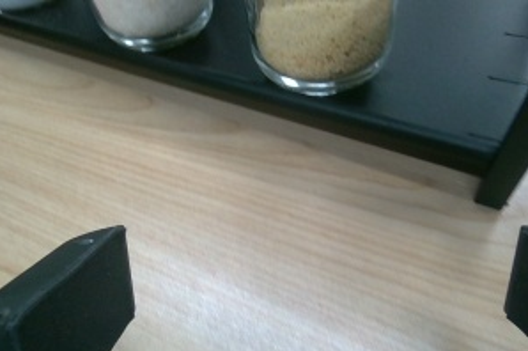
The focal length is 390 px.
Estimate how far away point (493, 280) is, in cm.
12.1
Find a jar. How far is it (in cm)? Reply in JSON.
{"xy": [319, 39], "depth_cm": 14.0}
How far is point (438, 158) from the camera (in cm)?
14.8
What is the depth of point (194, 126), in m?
0.175
